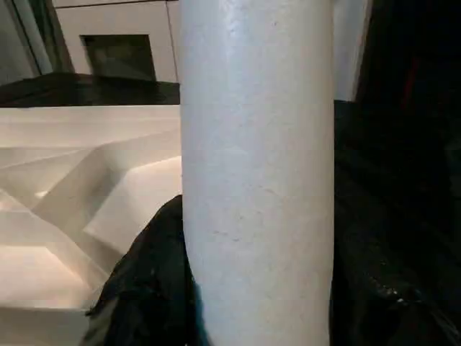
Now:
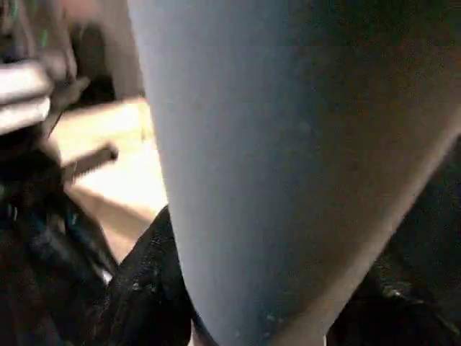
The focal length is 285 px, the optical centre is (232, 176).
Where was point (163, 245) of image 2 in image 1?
on the gripper
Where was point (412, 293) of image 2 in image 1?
on the gripper
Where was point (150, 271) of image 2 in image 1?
on the gripper
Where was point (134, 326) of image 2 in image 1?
on the gripper
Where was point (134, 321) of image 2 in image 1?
on the gripper
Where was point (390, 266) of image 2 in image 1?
on the gripper
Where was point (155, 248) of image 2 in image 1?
on the gripper
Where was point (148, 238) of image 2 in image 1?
on the gripper
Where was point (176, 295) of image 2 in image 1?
on the gripper
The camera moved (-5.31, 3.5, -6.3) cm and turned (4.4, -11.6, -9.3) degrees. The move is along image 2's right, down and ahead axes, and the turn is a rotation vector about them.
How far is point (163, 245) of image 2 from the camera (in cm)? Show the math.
In image 1: it moves with the camera, so can't triangulate
Estimated depth ≈ 7.2 cm
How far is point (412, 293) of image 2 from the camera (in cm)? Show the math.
In image 1: it moves with the camera, so can't triangulate
Estimated depth ≈ 6.3 cm
